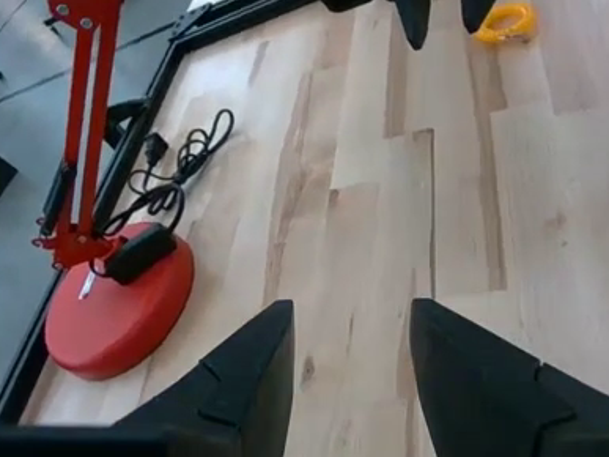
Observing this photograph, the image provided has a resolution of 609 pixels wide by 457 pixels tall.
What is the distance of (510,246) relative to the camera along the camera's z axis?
0.318 metres

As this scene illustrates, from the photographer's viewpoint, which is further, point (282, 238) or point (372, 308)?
point (282, 238)

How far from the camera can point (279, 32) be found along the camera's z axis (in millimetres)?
640

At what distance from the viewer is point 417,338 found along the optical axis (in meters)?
0.101

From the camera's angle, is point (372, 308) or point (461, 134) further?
point (461, 134)

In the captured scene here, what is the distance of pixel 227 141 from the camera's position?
21.52 inches

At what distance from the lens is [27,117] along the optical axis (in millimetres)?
4052

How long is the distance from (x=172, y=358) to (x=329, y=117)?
0.258m

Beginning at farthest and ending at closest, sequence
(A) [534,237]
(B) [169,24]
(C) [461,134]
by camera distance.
(B) [169,24], (C) [461,134], (A) [534,237]

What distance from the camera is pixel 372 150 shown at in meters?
0.431

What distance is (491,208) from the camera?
341mm

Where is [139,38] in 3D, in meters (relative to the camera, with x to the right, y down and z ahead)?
(-1.262, -1.450, 3.890)

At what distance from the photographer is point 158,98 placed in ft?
2.208

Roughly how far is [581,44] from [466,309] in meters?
0.239

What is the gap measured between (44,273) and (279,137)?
2.427 m

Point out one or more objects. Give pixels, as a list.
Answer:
- small yellow-orange ring (504, 22)

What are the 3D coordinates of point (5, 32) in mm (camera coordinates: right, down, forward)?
(-3231, -2118, 5482)

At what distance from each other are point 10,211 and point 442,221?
134.29 inches
